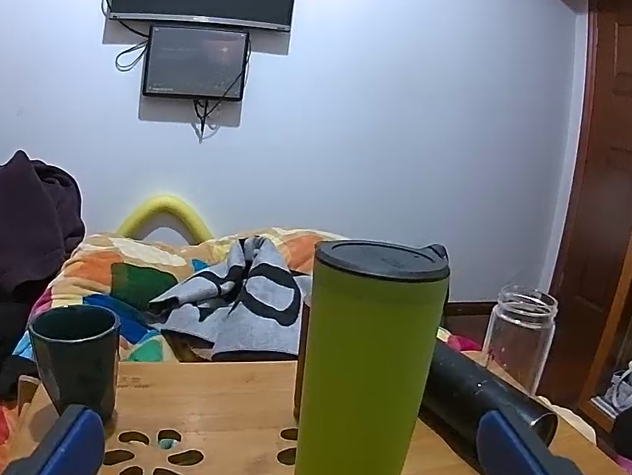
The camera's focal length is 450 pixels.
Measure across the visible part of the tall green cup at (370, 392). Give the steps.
Real size ≈ 6.0 cm
Opposite edges: (303, 384), (421, 399)
Apparent size = sqrt((421 - 303)^2 + (399 - 384)^2) = 119 px
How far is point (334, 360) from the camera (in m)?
0.207
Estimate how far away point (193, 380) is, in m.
0.440
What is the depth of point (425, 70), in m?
1.960
